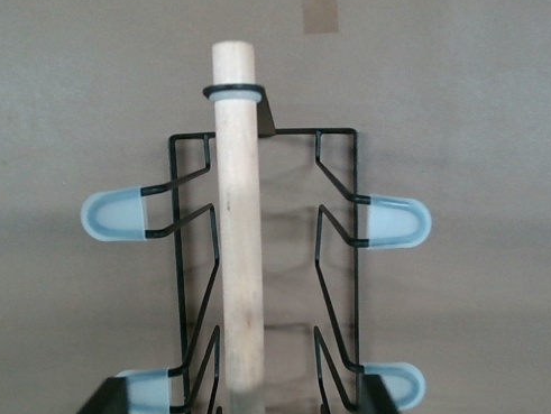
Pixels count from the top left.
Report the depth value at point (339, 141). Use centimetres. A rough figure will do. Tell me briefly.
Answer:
The camera sees point (339, 141) at a depth of 31 cm.
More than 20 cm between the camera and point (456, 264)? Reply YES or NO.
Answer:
YES.
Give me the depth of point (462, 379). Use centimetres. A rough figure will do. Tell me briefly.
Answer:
The camera sees point (462, 379) at a depth of 32 cm.
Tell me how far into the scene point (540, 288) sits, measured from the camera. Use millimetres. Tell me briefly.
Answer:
The camera sees point (540, 288) at a depth of 313 mm.
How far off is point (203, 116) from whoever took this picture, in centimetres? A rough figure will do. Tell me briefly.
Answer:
The estimated depth of point (203, 116) from the camera is 31 cm.
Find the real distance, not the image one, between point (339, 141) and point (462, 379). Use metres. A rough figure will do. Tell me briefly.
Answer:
The estimated distance from point (462, 379) to point (339, 141) is 0.20 m.
